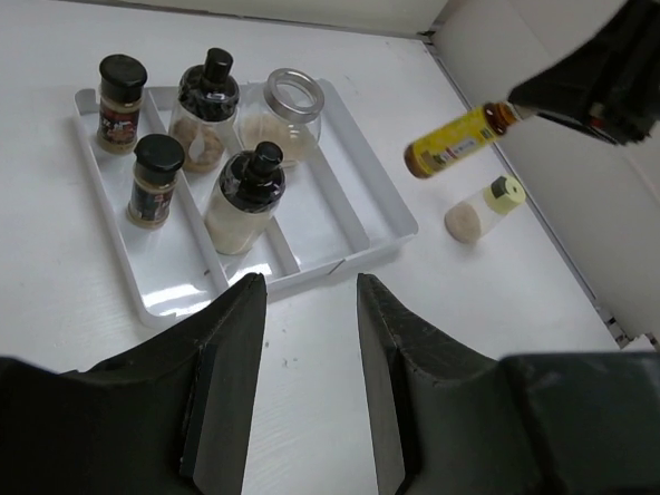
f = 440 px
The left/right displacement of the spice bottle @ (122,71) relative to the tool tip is 0.181 meters to the left.
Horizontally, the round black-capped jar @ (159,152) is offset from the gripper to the left.
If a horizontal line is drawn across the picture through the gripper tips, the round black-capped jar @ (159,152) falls above it.
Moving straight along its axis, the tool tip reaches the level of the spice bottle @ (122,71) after 0.283 meters.
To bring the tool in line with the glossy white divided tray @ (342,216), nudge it right.
